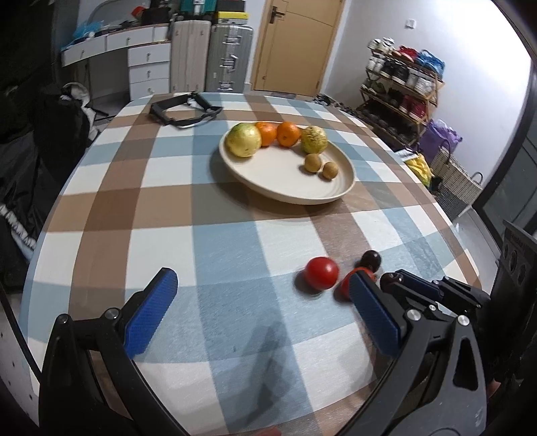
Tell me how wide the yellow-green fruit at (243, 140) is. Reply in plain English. It's about 1.9 inches across.
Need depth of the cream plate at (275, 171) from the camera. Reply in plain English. 11.0 inches, roughly.
